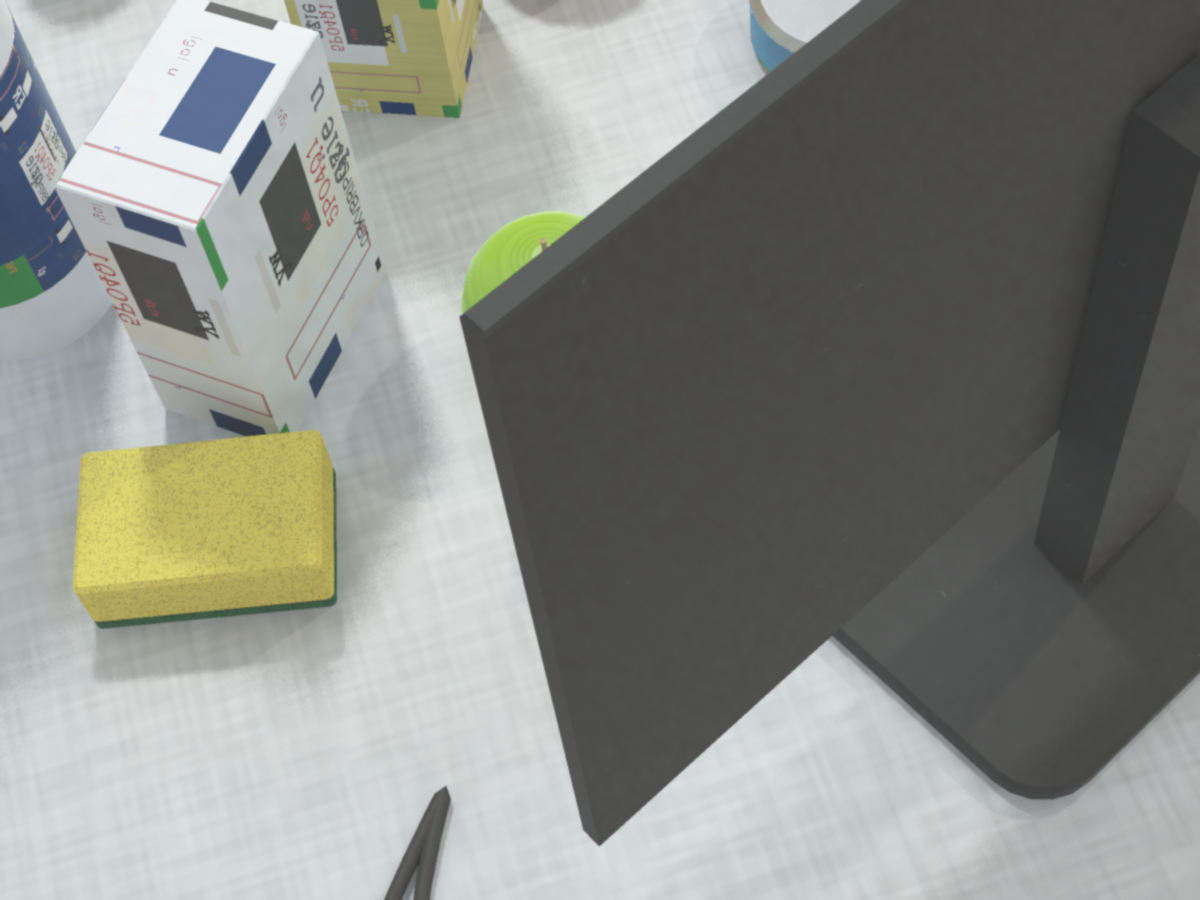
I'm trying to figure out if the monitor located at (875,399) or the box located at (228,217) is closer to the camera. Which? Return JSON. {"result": "monitor"}
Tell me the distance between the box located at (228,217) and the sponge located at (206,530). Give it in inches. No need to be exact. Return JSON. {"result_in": 5}
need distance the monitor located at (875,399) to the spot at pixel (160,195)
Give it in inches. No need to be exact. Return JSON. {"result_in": 12}
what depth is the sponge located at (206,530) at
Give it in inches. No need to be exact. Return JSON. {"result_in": 33}
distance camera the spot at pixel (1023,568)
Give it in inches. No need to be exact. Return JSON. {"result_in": 32}
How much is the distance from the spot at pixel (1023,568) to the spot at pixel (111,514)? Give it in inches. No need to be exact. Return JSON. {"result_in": 14}
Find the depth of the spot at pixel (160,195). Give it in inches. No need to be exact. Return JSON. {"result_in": 30}
